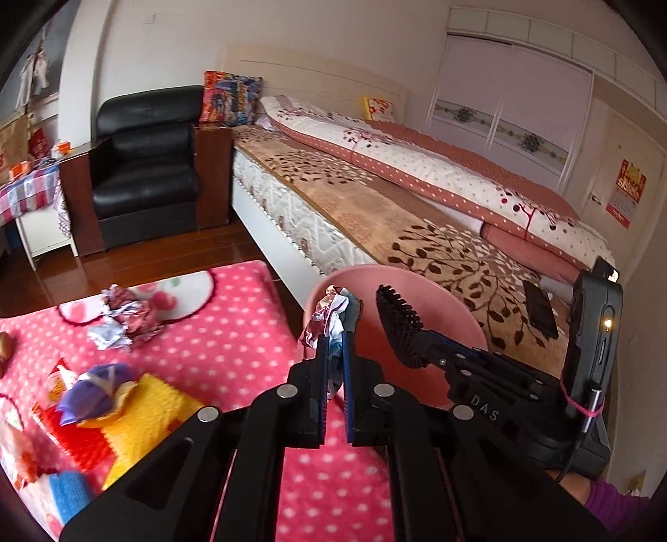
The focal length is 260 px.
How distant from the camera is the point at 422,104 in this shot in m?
2.338

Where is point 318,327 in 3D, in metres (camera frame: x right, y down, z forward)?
(-0.009, 0.029, 0.139)

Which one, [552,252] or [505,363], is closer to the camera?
[505,363]

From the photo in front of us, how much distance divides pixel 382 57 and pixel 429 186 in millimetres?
2109

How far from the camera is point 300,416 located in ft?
0.233

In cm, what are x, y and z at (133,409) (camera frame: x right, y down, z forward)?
(-16.1, 10.8, 13.6)

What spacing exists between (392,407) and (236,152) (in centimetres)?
132.0

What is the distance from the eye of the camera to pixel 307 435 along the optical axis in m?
0.065

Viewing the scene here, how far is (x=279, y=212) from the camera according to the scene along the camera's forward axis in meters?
0.824

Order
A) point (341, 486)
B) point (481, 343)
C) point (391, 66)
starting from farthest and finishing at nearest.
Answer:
point (391, 66) > point (481, 343) > point (341, 486)

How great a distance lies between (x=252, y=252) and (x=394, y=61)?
230.2cm

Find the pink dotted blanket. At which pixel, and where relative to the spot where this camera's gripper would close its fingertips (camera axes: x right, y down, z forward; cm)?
[233,338], offset (-10.8, 3.3, 12.4)

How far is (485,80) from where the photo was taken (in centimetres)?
178.3

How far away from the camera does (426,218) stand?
58.5 cm

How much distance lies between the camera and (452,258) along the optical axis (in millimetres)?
457

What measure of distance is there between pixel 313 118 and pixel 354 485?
1293 millimetres

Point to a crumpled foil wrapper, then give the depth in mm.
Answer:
(331, 309), 138 mm

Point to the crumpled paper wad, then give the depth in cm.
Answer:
(125, 317), 20.5 cm

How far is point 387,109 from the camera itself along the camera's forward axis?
6.411 ft

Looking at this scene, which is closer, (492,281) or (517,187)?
(492,281)
